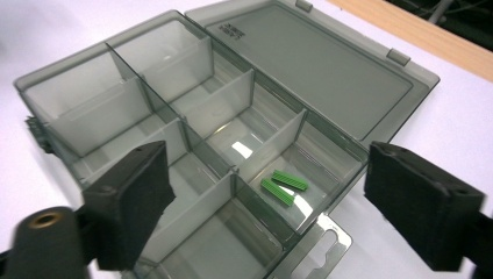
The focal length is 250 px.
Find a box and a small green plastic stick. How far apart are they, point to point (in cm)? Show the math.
Box: at (245, 80), depth ≈ 18.1 cm
Small green plastic stick: at (281, 177), depth ≈ 17.5 cm
Gap across the image ≈ 7.3 cm
Depth gap = 18.1 - 17.5 = 0.6 cm
Straight-line distance = sqrt(gap across the image^2 + depth gap^2) = sqrt(7.3^2 + 0.6^2) = 7.3 cm
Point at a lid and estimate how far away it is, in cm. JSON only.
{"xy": [355, 79], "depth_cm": 23.1}
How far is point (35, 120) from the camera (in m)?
0.156
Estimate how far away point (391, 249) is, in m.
0.158
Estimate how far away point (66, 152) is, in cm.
15.5
